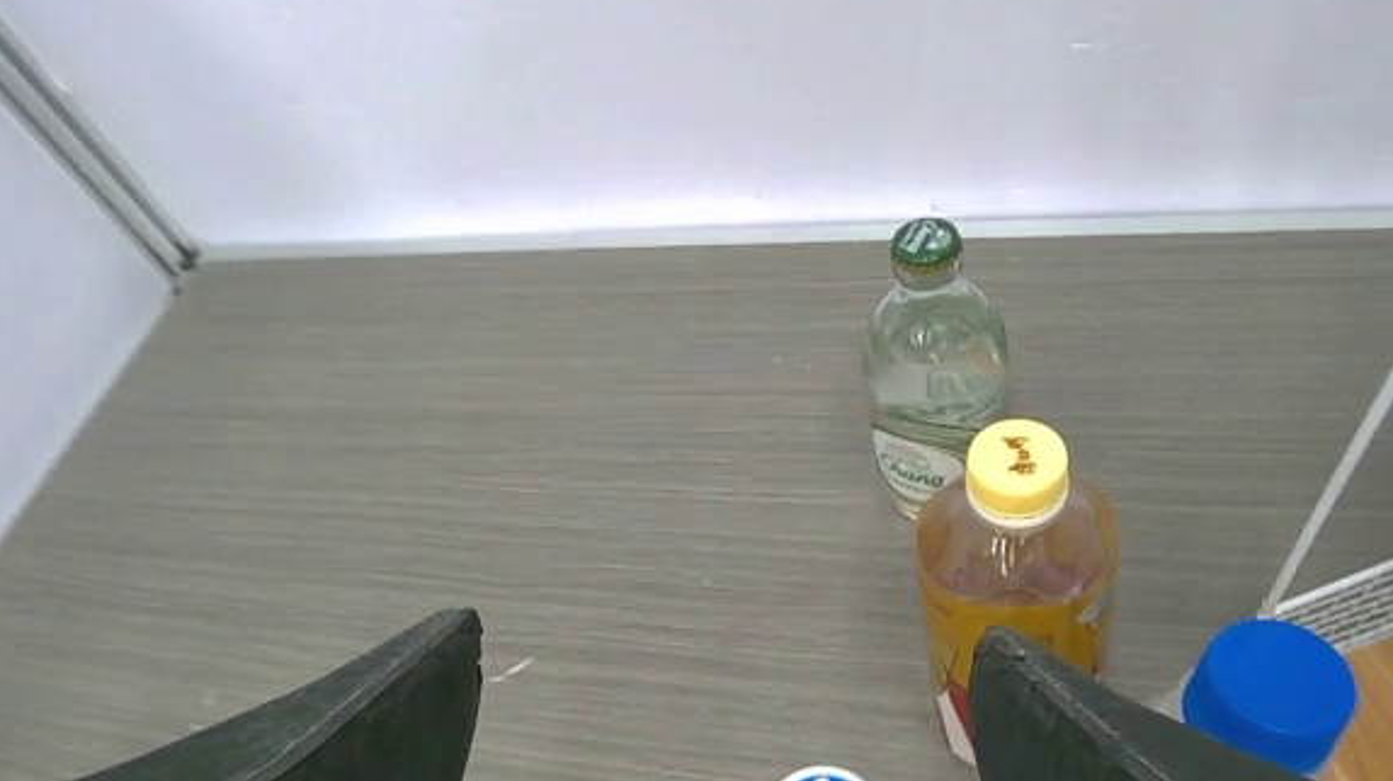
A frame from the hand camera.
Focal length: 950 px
**Question:** Is the yellow cap at 1015,466 more than 2.7 inches in width?
**Answer:** no

**Question:** the yellow cap at 1015,466 or the bottle at 935,357 nearer to camera
**Answer:** The yellow cap, by the look of it.

**Question:** Estimate, in the real 3D scene, the distance from the yellow cap at 1015,466 to the bottle at 935,357.
**Answer:** They're about 5.0 inches apart.

